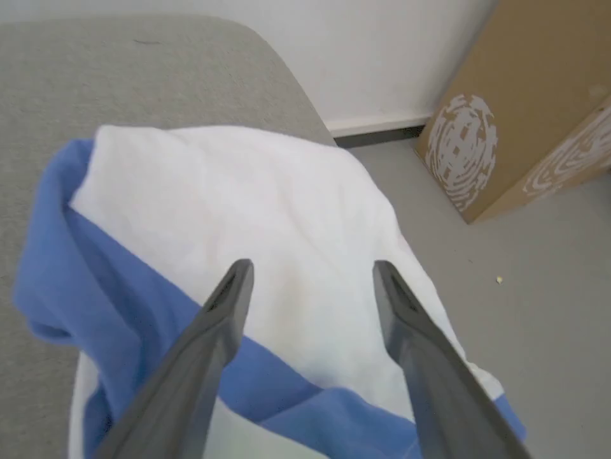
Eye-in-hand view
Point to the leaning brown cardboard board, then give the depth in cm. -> 545,95, 45.7 centimeters
